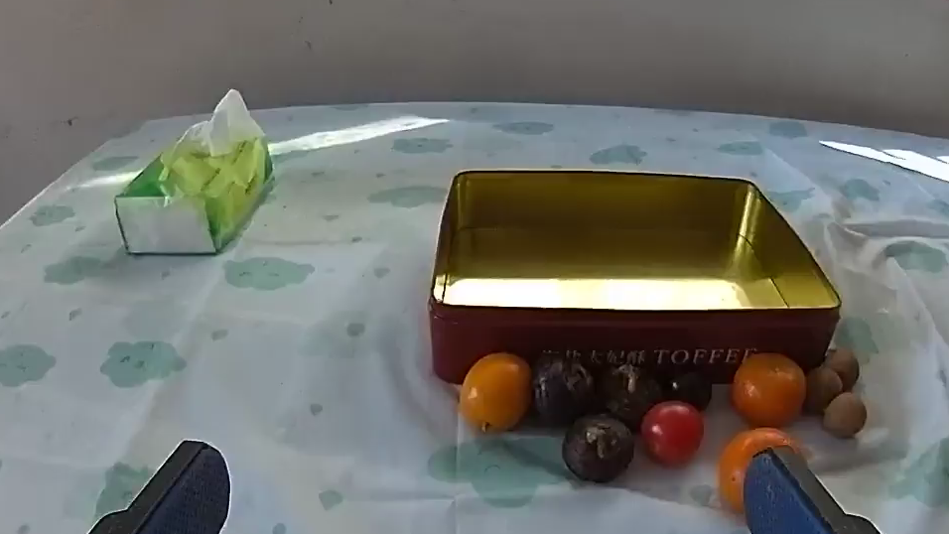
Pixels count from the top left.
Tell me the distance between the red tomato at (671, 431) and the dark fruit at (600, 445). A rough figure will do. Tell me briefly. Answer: Around 4 centimeters.
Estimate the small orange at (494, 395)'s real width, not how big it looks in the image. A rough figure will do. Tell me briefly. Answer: My estimate is 3 centimeters.
